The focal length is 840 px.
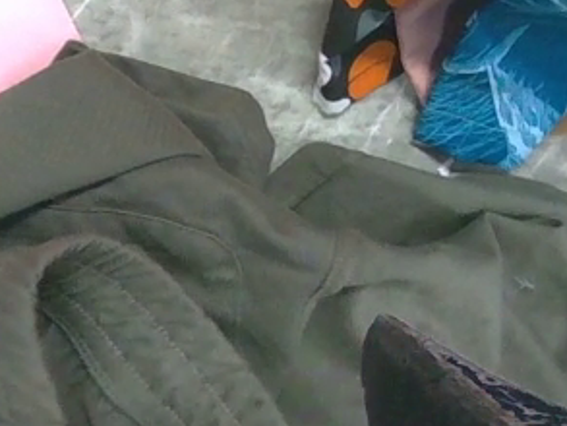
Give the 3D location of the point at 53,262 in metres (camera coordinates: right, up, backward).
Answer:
(-0.068, -0.015, -0.240)

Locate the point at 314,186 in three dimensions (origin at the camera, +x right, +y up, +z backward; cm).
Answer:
(1.2, 1.1, -36.2)

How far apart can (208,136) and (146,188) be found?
0.151 ft

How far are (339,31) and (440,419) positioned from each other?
24.0cm

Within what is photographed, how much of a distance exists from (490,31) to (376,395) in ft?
0.738

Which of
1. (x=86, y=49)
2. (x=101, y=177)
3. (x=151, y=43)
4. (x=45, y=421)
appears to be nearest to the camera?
(x=45, y=421)

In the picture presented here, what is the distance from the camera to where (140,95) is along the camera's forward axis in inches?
11.72

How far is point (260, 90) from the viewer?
35.9 cm

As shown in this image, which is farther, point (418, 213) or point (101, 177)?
point (418, 213)

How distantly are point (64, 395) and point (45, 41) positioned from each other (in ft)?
0.457

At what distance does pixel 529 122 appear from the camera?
36.7 cm

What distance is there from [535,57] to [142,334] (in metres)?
0.189

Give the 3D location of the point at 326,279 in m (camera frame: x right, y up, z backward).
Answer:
(0.013, -0.023, -0.292)

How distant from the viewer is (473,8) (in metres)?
0.333

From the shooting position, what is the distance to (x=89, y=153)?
28.1cm

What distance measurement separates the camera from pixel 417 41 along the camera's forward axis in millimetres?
353

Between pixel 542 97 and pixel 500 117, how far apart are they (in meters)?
0.018

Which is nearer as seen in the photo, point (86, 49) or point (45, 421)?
point (45, 421)

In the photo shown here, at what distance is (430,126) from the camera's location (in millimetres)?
373

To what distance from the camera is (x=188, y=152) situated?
29.7 centimetres

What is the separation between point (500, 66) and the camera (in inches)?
13.66

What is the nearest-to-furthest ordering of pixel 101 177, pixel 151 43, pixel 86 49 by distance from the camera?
pixel 101 177 < pixel 86 49 < pixel 151 43

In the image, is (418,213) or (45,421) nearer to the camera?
(45,421)
